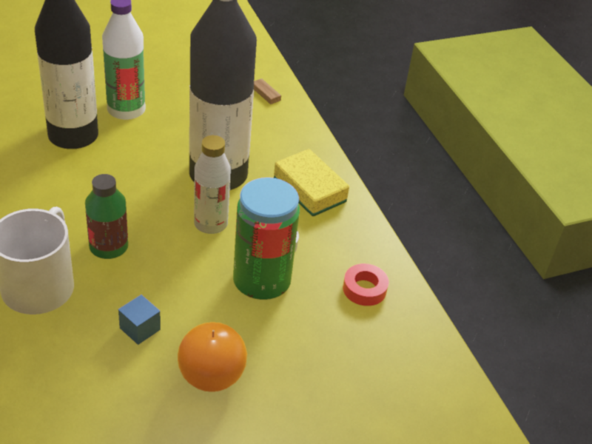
Q1. What's the camera depth reading for the bottle located at (x=106, y=218)?
A1. 1.16 m

Q2. The mug located at (x=40, y=274) or the sponge located at (x=312, y=182): which one is nearer the camera?
A2. the mug

Q3. In this image, is the point at (x=58, y=0) over 2 m away from the camera?
A3. no

Q4. Along the viewing direction, how far away is the point at (x=326, y=206)?
A4. 1.31 m

Q5. How far does the camera sit from the point at (x=368, y=272)?
A5. 1.21 m

